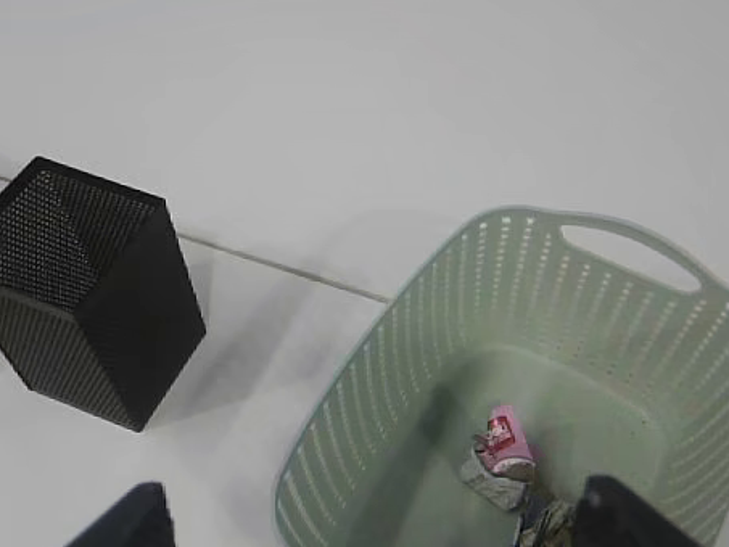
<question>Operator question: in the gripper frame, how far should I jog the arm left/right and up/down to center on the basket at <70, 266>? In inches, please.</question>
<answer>6.1 in to the left, 2.7 in down.</answer>
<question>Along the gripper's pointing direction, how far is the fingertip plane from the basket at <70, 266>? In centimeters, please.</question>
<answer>~31.1 cm.</answer>
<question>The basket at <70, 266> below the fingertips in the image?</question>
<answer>No.</answer>
